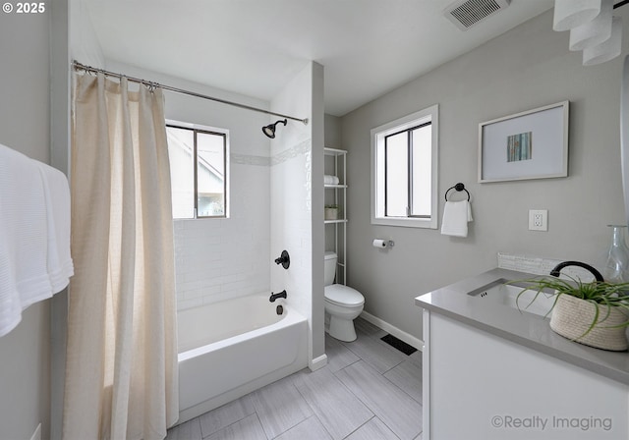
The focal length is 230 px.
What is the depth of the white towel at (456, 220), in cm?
173.7
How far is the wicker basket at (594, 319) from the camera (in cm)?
67.7
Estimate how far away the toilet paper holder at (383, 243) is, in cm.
236.1
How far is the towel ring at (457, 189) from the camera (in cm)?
178.1
